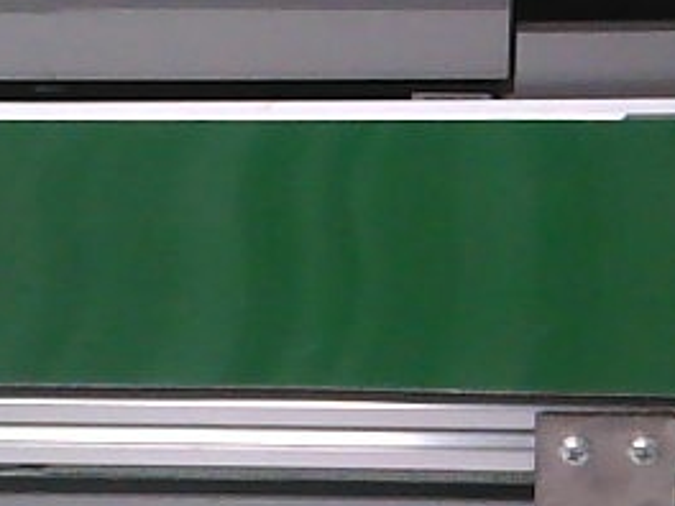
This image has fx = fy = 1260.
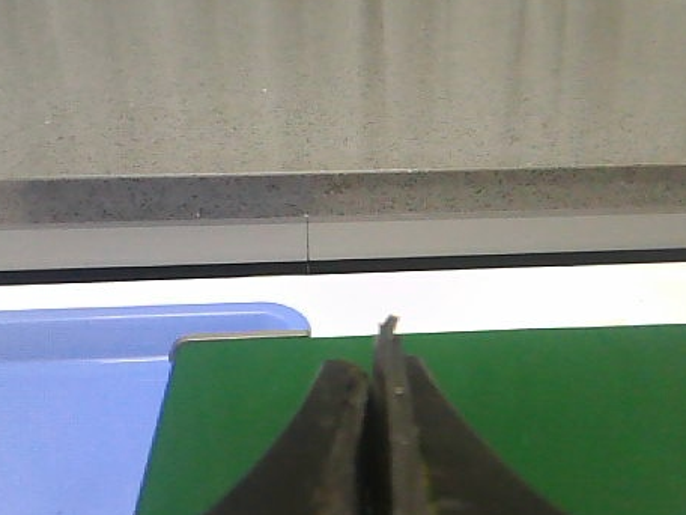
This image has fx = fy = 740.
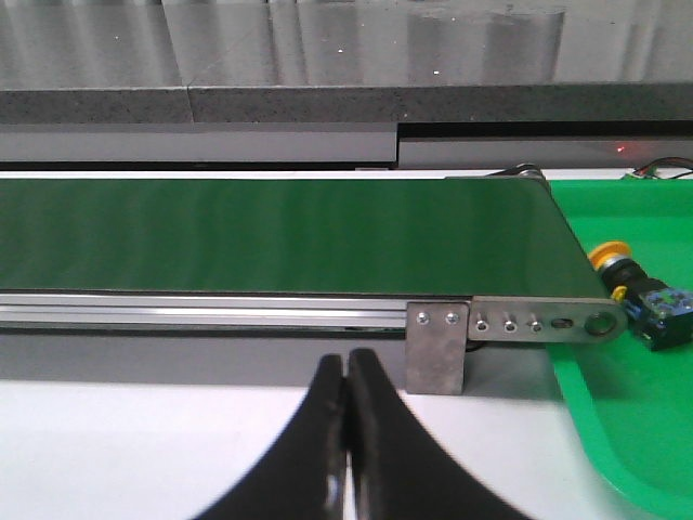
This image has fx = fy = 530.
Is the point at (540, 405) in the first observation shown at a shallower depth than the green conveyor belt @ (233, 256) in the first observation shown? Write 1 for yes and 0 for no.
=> 1
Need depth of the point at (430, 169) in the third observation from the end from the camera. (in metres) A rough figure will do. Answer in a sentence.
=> Measured from the camera, the point at (430, 169) in the third observation from the end is 0.39 m away.
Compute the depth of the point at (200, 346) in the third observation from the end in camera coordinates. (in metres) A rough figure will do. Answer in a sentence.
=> Looking through the camera, the point at (200, 346) in the third observation from the end is about 0.31 m away.
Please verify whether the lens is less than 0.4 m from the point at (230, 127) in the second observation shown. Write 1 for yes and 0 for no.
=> 0
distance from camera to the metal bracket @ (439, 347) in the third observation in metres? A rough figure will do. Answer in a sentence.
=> The metal bracket @ (439, 347) in the third observation has a depth from the camera of 0.30 m.
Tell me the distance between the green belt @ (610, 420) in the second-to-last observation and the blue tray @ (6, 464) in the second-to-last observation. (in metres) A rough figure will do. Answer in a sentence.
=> The 3D distance between the green belt @ (610, 420) in the second-to-last observation and the blue tray @ (6, 464) in the second-to-last observation comes to 0.34 m.
